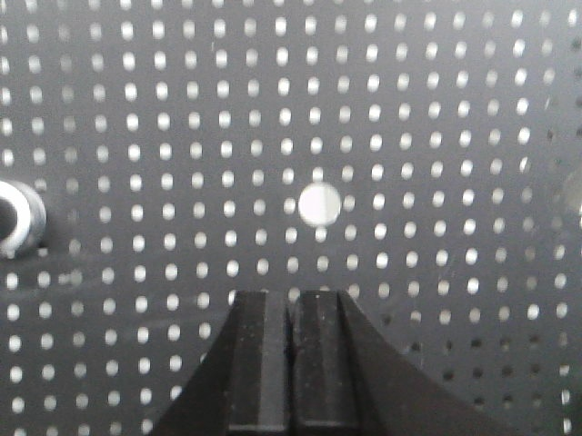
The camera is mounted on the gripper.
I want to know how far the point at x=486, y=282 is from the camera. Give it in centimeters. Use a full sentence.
The point at x=486, y=282 appears at a camera distance of 23.6 centimeters.
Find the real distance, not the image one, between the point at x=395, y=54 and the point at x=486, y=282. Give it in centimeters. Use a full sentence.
The 3D distance between the point at x=395, y=54 and the point at x=486, y=282 comes to 12.9 centimeters.
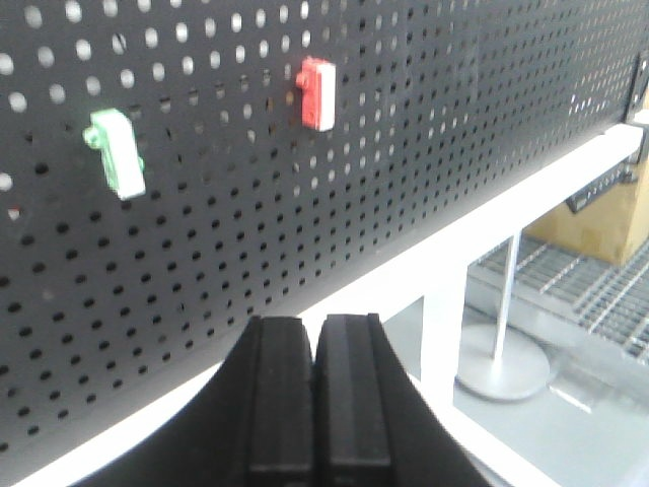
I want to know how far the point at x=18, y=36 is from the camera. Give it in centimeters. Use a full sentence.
The point at x=18, y=36 appears at a camera distance of 20.5 centimeters.
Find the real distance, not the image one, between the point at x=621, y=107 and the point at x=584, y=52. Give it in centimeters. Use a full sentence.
The 3D distance between the point at x=621, y=107 and the point at x=584, y=52 comes to 17.6 centimeters.
